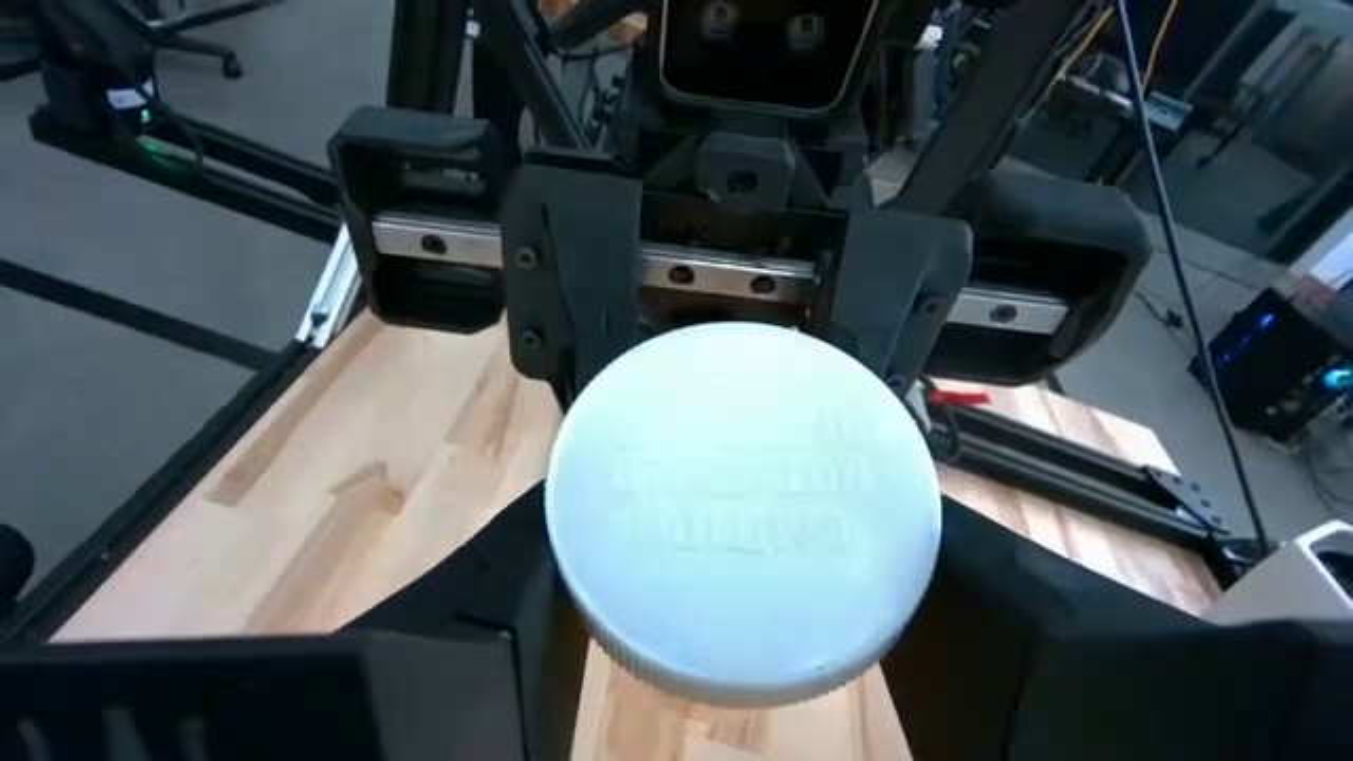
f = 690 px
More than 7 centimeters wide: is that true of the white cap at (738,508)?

no

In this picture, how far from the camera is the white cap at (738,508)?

Depth: 7 centimeters.

